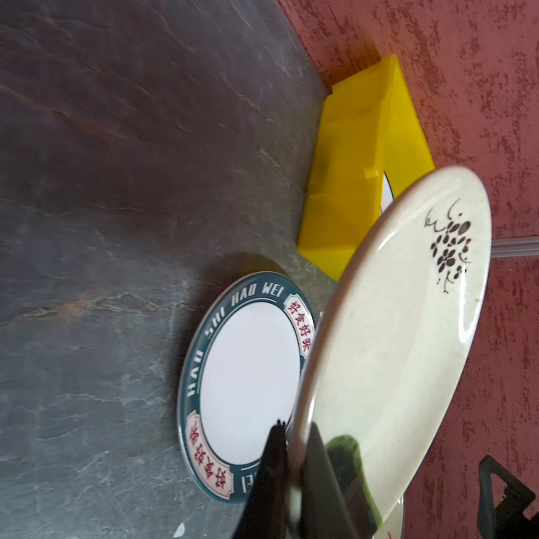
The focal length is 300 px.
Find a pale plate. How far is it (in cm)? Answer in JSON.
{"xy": [382, 375], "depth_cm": 14.9}
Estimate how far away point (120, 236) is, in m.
0.20
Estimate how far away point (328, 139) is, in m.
0.38
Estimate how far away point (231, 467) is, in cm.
25.0
